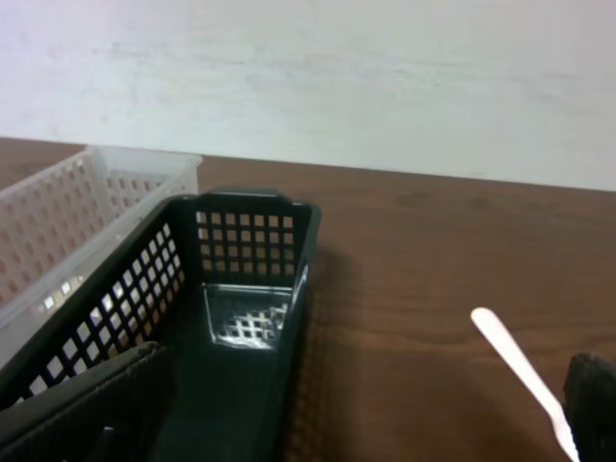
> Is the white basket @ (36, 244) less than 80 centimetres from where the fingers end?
yes
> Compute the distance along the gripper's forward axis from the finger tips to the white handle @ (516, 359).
17.8 centimetres
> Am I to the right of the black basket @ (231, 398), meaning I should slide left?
yes
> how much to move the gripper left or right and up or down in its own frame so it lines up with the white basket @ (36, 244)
left 27.5 centimetres; down 8.3 centimetres
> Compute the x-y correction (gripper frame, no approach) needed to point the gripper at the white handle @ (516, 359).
right 11.5 centimetres; down 15.3 centimetres
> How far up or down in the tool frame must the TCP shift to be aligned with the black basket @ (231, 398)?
down 15.0 centimetres
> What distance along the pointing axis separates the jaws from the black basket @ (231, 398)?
13.6 centimetres
